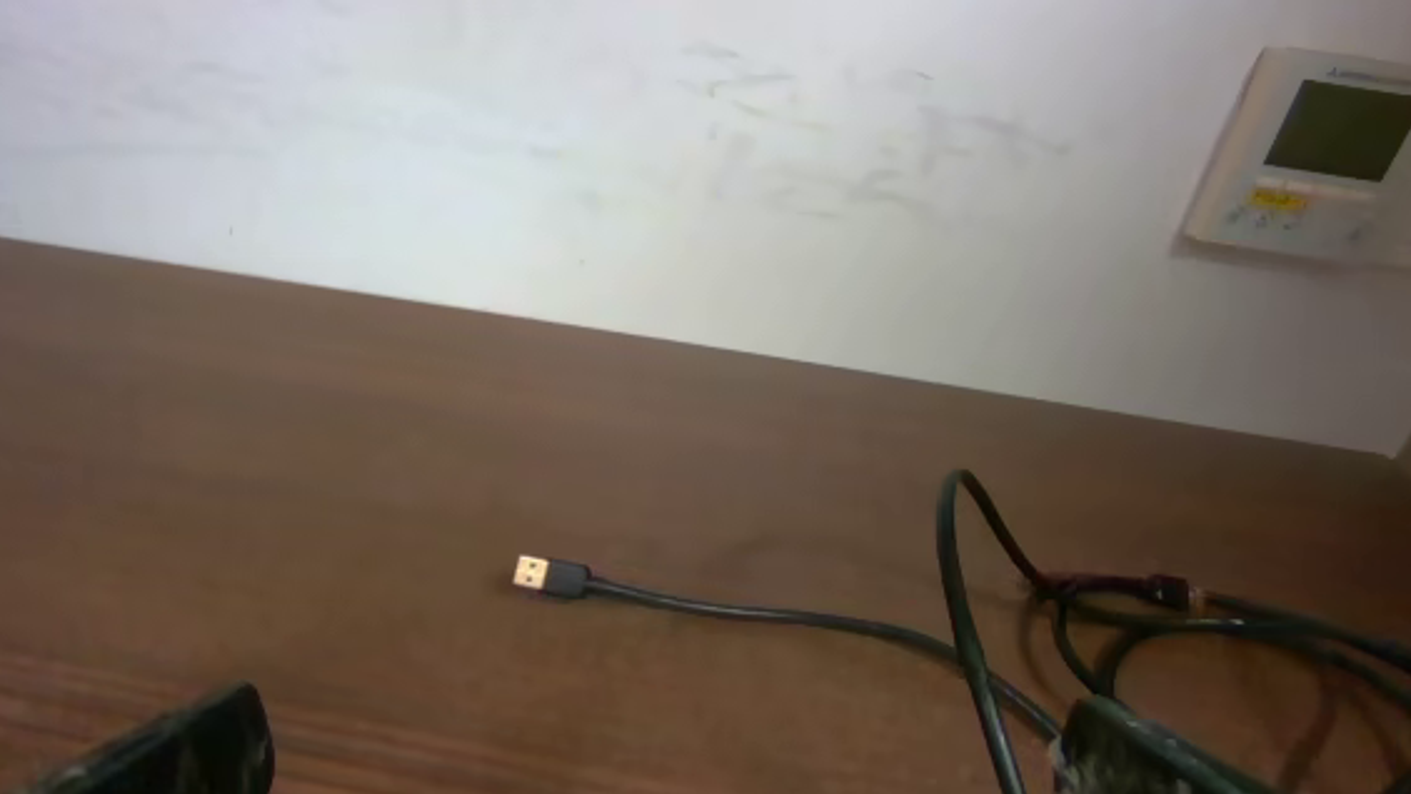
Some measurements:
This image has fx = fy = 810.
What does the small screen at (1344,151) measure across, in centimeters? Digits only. 7.6
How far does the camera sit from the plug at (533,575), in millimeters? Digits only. 343
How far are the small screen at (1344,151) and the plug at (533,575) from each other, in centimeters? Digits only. 58.0
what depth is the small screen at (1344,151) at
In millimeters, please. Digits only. 520
